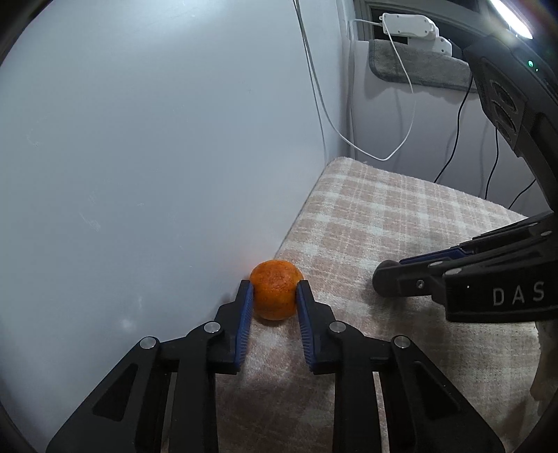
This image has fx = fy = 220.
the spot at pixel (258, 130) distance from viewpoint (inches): 5
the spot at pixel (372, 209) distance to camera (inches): 8
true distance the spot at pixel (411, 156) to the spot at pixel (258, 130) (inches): 15
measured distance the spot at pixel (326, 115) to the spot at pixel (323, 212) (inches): 5
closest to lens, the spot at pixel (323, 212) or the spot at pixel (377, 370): spot at pixel (377, 370)
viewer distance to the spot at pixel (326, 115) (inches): 9
